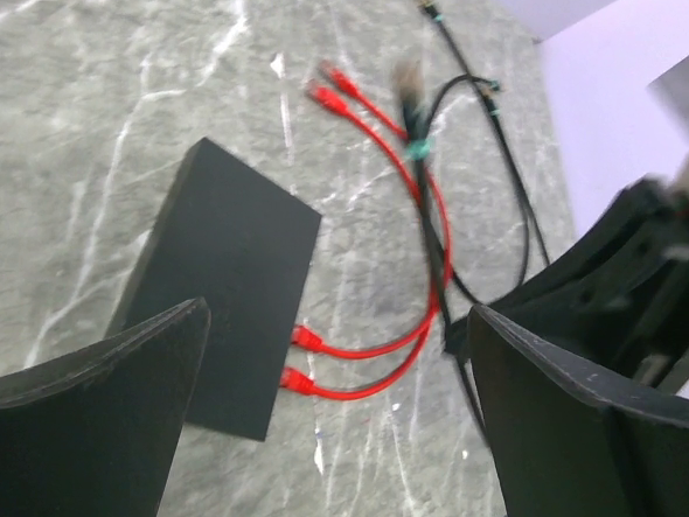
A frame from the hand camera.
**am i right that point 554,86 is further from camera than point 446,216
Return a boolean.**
True

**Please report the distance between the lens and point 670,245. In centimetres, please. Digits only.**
17.1

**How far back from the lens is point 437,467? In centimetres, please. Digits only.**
39.8

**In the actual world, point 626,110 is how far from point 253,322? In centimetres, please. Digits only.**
76.6

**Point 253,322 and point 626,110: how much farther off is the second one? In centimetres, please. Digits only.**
47.5

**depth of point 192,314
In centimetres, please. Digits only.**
13.8

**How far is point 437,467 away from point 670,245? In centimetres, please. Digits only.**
29.8

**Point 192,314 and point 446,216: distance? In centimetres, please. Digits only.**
36.9

